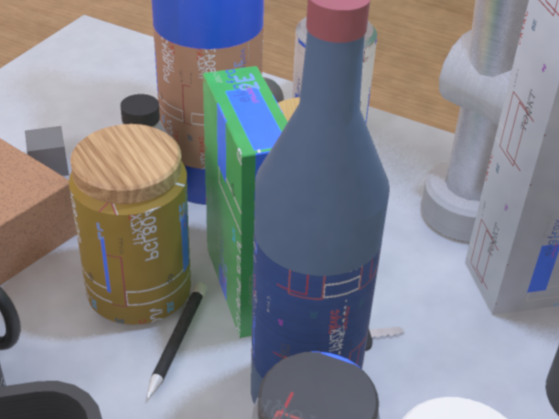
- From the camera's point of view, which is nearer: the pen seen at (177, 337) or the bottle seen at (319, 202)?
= bottle
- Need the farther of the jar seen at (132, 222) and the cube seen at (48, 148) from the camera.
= cube
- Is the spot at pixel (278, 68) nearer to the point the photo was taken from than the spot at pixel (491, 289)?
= No
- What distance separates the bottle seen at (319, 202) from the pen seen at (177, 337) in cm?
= 22
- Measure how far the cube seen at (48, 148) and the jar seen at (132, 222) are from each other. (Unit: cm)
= 22
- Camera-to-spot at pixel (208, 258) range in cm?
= 70
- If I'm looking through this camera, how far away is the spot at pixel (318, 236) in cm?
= 46
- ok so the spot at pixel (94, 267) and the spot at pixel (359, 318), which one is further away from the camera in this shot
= spot at pixel (94, 267)
